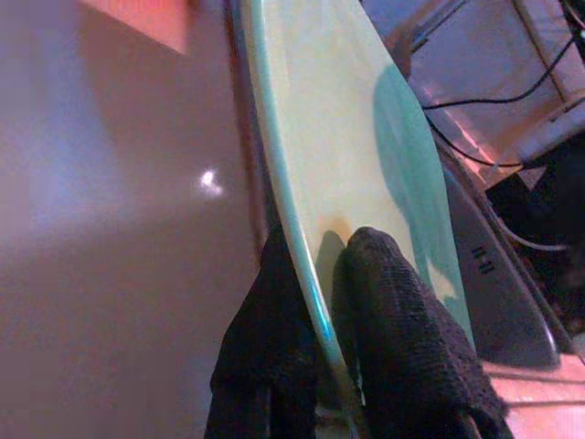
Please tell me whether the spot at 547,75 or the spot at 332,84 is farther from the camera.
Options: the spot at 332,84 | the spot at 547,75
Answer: the spot at 547,75
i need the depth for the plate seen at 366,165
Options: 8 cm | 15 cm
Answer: 15 cm
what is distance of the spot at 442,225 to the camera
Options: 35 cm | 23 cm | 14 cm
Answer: 23 cm
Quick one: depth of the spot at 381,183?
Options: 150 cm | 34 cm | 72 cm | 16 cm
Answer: 16 cm
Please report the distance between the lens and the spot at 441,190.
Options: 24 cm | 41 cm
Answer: 24 cm
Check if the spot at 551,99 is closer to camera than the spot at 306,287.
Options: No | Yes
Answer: No
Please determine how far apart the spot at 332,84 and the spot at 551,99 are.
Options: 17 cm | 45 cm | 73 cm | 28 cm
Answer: 73 cm
